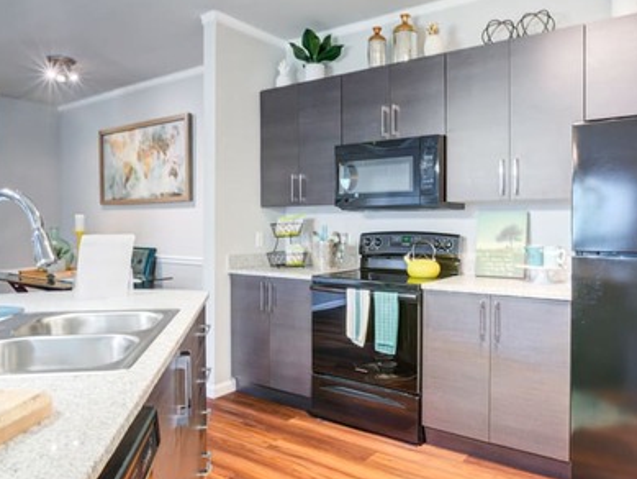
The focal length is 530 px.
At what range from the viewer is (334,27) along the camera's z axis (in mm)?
3745

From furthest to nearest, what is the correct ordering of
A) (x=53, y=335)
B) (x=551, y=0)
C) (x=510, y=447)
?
(x=551, y=0), (x=510, y=447), (x=53, y=335)

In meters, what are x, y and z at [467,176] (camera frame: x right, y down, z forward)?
(0.82, -0.34, 2.89)

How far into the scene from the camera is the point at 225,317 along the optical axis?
3.62 m

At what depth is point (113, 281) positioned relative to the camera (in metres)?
2.20

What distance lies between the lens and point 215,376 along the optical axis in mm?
3557

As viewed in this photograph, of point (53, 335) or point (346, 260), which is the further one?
point (346, 260)

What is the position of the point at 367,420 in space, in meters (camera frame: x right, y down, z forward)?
(0.28, 1.01, 2.90)

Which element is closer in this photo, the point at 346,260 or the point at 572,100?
the point at 572,100

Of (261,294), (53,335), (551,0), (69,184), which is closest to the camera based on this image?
(53,335)

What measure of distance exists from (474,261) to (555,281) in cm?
54

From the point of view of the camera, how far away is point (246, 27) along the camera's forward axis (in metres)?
3.73

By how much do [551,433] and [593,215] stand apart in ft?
3.36

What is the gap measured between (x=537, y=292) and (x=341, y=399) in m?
1.27

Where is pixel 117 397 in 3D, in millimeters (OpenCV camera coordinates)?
(-366, 289, 975)

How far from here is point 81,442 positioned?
2.58 ft

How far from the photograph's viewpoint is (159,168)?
16.5 feet

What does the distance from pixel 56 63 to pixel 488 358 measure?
412 cm

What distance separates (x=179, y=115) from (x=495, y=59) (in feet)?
9.94

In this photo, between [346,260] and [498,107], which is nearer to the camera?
[498,107]

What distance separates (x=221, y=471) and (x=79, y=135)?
4662 millimetres

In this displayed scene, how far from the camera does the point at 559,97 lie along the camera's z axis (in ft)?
8.43

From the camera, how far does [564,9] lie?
2.88 meters
